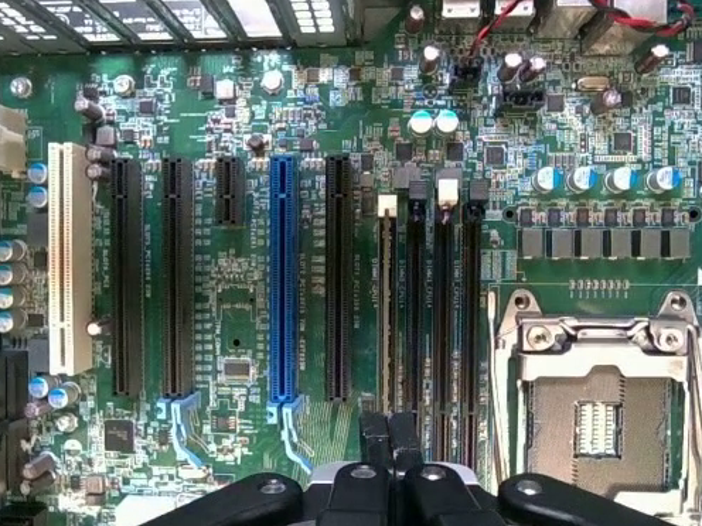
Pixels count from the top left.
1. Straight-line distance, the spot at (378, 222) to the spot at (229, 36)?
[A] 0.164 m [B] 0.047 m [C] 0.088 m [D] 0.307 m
C
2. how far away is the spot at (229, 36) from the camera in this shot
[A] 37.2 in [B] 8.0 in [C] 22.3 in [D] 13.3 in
B
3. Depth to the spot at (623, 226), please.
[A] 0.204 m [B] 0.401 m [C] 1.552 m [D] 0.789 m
A
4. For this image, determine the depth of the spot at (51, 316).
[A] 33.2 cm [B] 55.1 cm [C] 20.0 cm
C
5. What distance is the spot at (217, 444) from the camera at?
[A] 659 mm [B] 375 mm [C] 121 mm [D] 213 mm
D
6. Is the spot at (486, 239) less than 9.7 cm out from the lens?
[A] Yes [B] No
B
